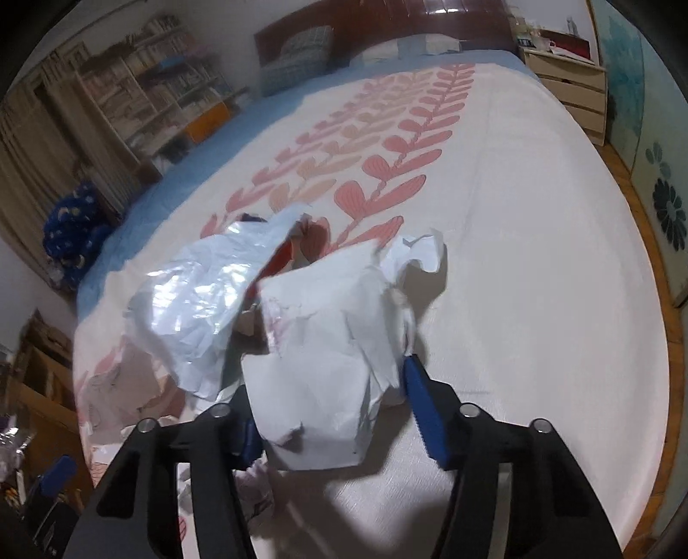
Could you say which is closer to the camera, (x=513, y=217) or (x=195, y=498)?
(x=195, y=498)

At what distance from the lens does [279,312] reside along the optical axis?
3.72 inches

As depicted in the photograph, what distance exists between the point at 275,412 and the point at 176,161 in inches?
80.71

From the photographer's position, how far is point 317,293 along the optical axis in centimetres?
9.7

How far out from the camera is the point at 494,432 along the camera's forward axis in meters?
0.061

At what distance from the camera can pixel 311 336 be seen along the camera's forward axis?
0.290ft

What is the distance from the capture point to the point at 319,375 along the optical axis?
0.275 ft

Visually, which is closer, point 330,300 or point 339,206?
point 330,300

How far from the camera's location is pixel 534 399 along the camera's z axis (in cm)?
8.8

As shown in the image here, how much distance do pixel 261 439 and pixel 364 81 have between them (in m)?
0.938

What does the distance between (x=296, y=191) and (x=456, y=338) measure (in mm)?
264

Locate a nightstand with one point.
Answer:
[567,86]

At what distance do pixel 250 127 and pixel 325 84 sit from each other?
41.1cm

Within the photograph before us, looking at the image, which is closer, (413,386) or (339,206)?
(413,386)

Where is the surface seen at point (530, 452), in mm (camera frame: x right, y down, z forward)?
(53, 44, 50)

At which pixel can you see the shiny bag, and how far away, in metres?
(201, 293), 0.149 metres

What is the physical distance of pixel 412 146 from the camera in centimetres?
27.2

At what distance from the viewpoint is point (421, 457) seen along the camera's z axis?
3.64 inches

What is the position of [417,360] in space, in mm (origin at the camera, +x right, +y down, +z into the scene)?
(30, 27, 100)
